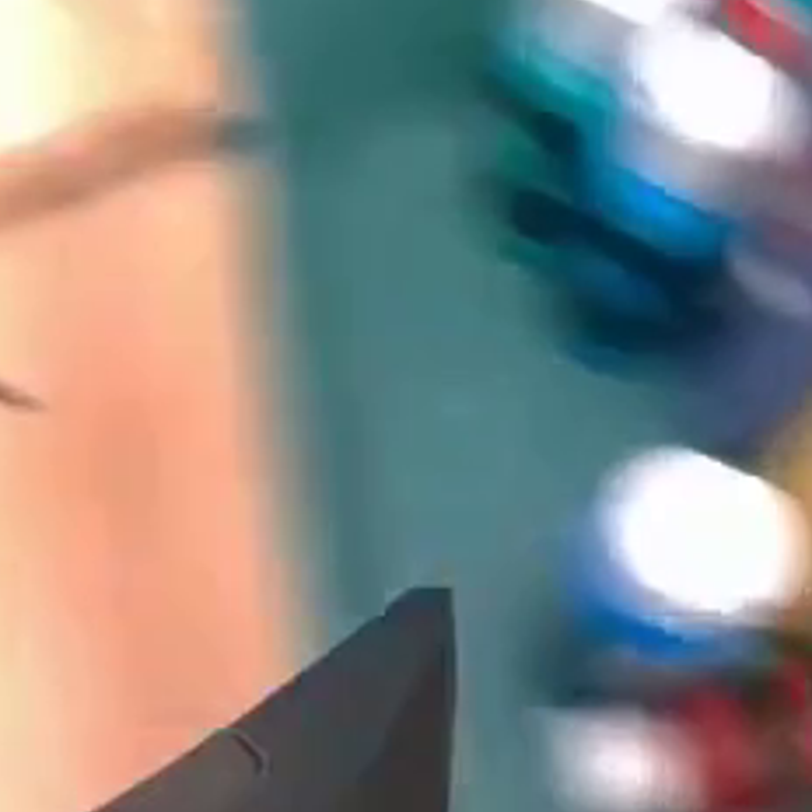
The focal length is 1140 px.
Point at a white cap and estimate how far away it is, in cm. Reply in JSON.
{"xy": [705, 530], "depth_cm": 19.5}
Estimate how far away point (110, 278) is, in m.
0.296
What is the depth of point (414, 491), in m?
0.290
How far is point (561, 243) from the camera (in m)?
0.295
